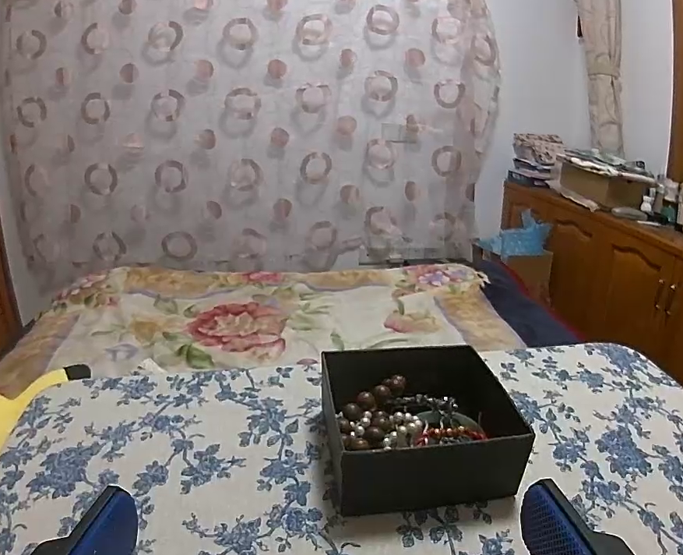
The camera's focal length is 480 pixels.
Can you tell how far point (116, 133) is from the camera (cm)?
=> Looks like 189.6 cm.
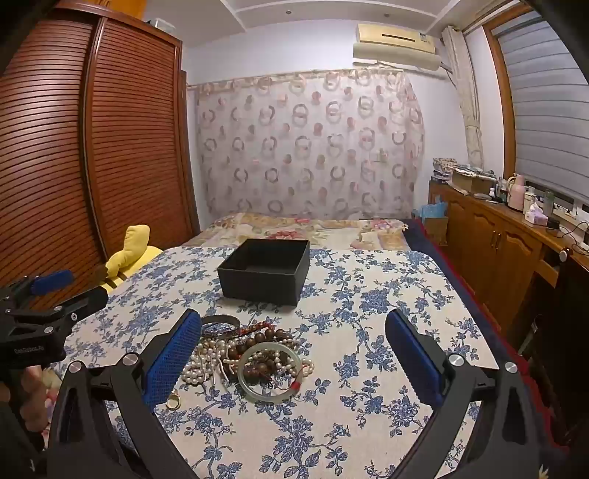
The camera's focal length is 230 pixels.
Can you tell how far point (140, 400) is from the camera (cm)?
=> Looks like 4.3 cm.
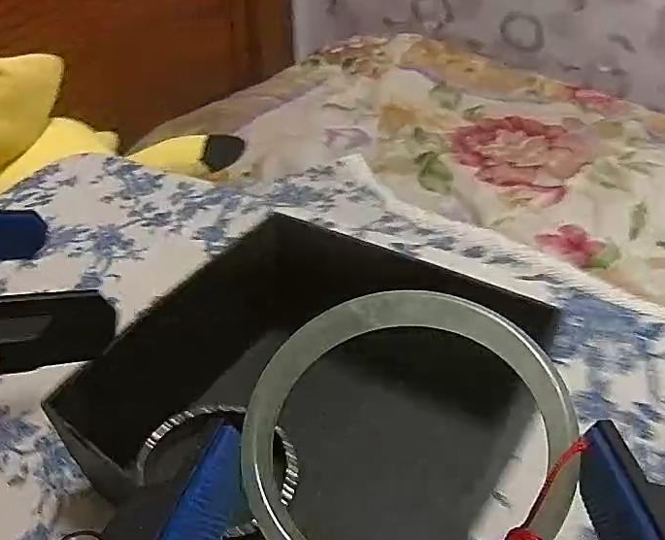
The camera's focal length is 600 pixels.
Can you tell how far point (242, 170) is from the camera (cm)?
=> Looks like 87.9 cm.
